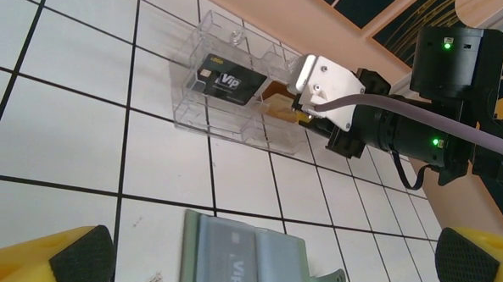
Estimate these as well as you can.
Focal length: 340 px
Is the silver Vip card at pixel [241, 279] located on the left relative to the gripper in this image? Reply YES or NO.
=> YES
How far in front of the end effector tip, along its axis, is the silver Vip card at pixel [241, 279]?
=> 14.6 centimeters
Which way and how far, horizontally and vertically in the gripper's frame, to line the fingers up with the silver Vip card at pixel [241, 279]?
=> 2.9 centimeters to the left, 20.2 centimeters down
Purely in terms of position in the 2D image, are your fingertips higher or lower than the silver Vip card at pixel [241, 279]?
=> higher
